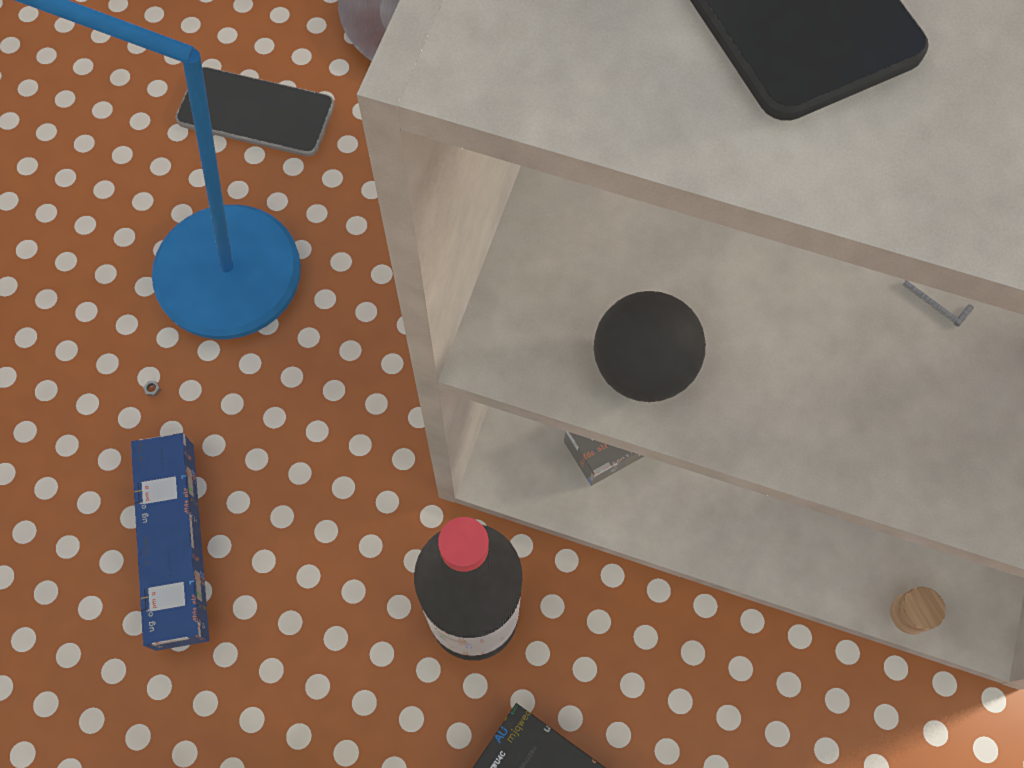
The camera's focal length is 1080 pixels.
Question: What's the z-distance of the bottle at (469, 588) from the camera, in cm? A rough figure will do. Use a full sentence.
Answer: The range from the camera to the bottle at (469, 588) is 70 centimeters.

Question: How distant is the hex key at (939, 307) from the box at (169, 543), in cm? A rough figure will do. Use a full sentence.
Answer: As the crow flies, the box at (169, 543) to the hex key at (939, 307) is 63 centimeters.

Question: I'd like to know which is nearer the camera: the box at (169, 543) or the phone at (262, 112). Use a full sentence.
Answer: Checking the box at (169, 543) against the phone at (262, 112), the one with less depth is the box.

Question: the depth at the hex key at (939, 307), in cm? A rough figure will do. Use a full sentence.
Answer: The estimated depth of the hex key at (939, 307) from the camera is 69 centimeters.

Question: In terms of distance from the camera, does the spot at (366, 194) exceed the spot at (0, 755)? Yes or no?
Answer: yes

